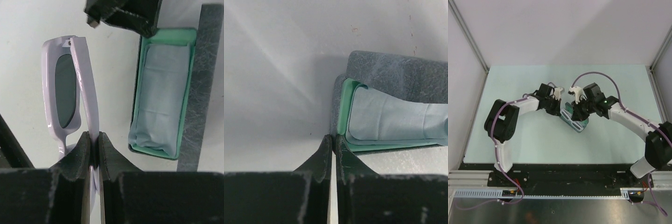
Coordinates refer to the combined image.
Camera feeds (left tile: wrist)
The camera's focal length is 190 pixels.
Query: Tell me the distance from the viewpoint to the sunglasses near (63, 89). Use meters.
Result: 0.126 m or so.
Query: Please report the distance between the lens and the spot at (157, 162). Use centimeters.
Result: 26.4 cm or so.
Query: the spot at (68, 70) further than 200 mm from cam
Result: Nope.
